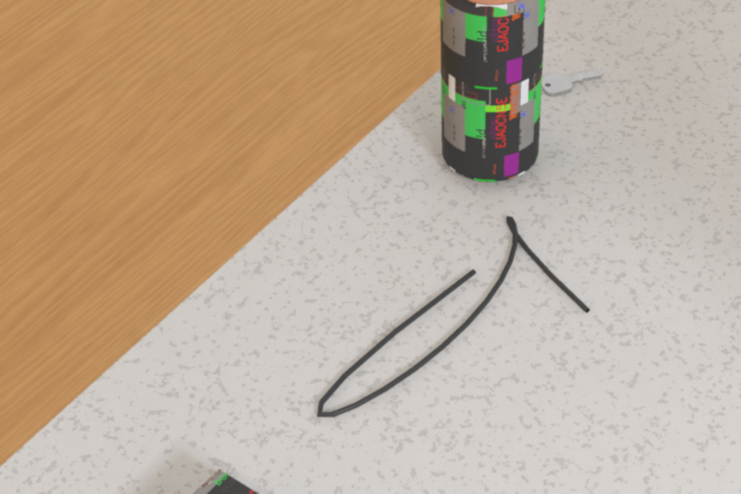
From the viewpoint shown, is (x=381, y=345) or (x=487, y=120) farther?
(x=487, y=120)

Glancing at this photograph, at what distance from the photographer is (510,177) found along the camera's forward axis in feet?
3.05

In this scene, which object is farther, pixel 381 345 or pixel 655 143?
pixel 655 143

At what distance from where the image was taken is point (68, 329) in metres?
2.08

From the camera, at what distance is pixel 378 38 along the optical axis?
2.56 meters

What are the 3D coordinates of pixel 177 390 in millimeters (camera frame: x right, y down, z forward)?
(-107, 80, 821)

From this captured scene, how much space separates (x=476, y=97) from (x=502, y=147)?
4.1 cm

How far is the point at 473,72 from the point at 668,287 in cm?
17.0

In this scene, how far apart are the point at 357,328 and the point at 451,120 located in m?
0.15

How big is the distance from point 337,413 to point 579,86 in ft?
1.08

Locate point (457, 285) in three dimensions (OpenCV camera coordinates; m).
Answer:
(0.051, 0.022, 0.868)

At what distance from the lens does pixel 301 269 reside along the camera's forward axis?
888 mm

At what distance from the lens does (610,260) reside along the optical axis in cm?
88.2

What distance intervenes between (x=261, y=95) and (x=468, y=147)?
156.7 cm

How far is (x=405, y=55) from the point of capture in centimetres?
251.8

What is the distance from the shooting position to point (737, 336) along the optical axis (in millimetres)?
833

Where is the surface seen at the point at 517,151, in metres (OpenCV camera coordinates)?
(0.091, -0.059, 0.918)

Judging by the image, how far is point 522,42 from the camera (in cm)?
86.2

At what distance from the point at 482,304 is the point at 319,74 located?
1671 millimetres

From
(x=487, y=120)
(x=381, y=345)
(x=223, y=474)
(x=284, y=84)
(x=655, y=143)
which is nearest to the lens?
(x=223, y=474)

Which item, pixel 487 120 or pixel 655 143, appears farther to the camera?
pixel 655 143

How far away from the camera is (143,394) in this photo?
0.82m

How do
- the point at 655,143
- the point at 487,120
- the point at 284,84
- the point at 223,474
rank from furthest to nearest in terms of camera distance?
the point at 284,84, the point at 655,143, the point at 487,120, the point at 223,474
